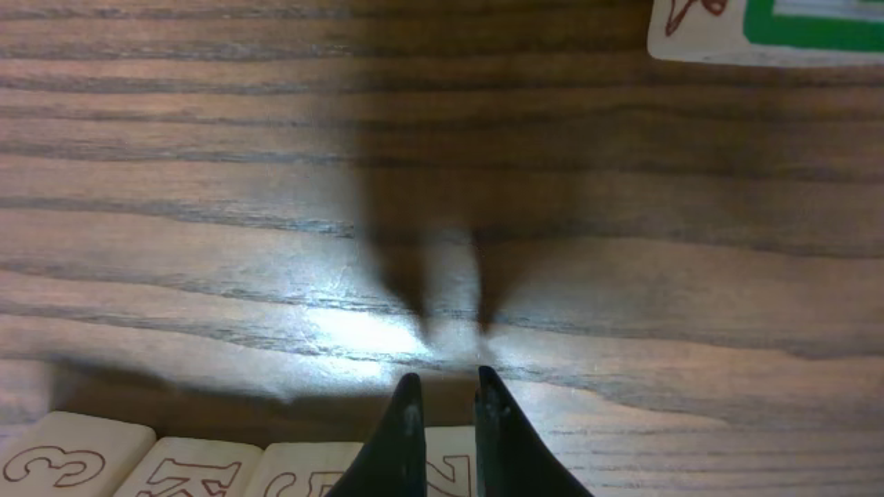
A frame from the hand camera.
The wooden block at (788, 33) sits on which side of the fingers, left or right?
Right
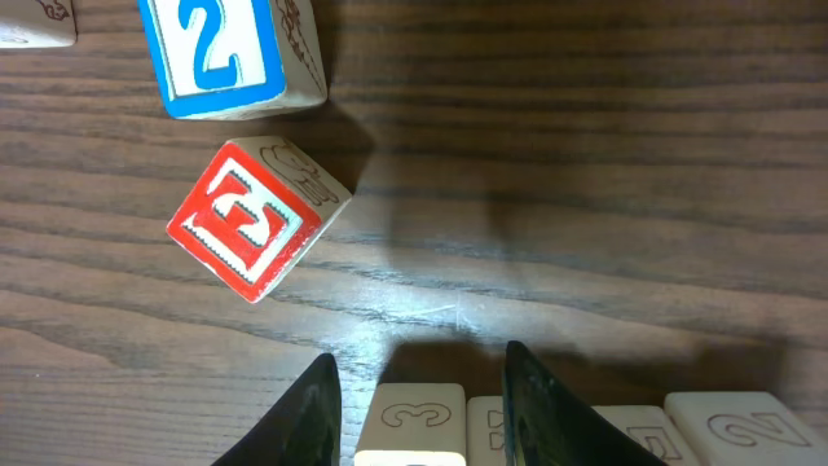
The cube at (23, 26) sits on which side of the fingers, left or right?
Left
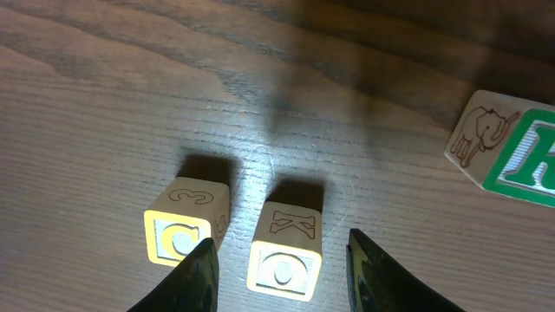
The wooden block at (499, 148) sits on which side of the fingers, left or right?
Right
